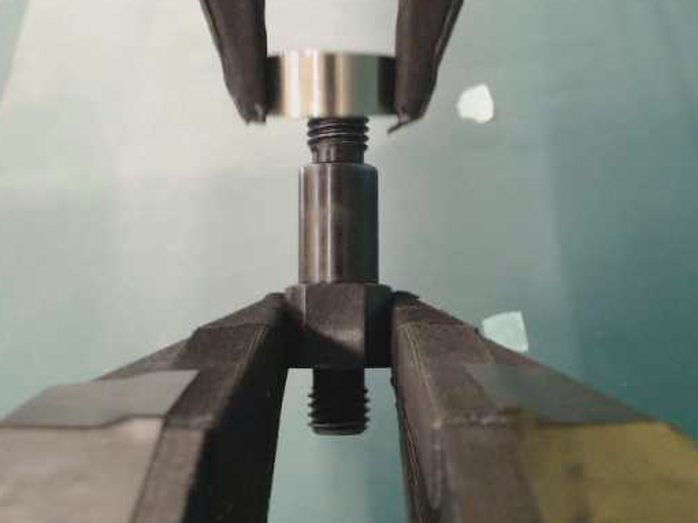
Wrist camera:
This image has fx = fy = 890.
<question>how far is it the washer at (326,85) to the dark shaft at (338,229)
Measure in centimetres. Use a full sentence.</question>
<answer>Measured in 3D, the distance from the washer at (326,85) to the dark shaft at (338,229) is 2.5 centimetres.</answer>
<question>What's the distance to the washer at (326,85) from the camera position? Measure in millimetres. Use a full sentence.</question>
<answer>Relative to the camera, the washer at (326,85) sits at a depth of 153 millimetres.</answer>
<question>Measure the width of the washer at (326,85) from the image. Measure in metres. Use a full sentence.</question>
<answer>The real width of the washer at (326,85) is roughly 0.011 metres.</answer>
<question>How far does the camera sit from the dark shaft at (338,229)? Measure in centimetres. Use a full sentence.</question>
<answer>In camera coordinates, the dark shaft at (338,229) has a depth of 15.6 centimetres.</answer>
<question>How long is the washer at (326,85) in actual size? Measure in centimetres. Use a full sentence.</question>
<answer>The longest side of the washer at (326,85) is approximately 2.2 centimetres.</answer>
